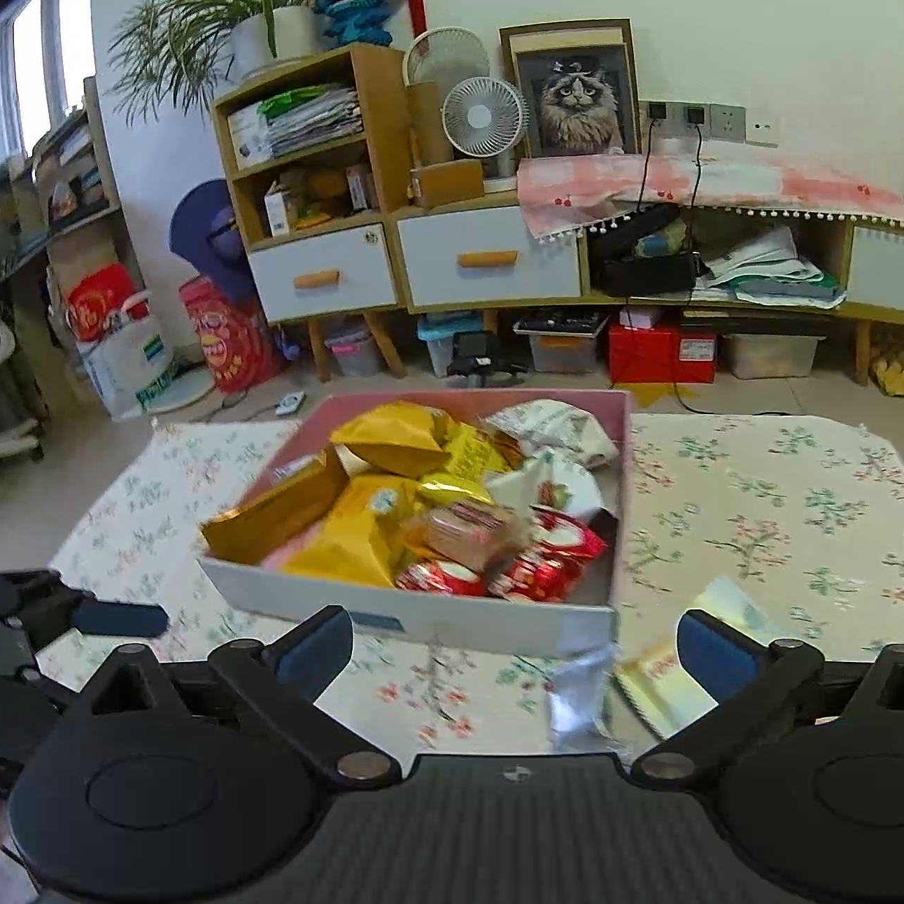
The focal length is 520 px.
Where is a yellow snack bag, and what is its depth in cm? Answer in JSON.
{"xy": [402, 438], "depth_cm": 30.8}
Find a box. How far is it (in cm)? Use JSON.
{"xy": [483, 624], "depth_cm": 24.7}
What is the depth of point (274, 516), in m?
0.294
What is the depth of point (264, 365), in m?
1.315
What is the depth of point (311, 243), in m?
0.979
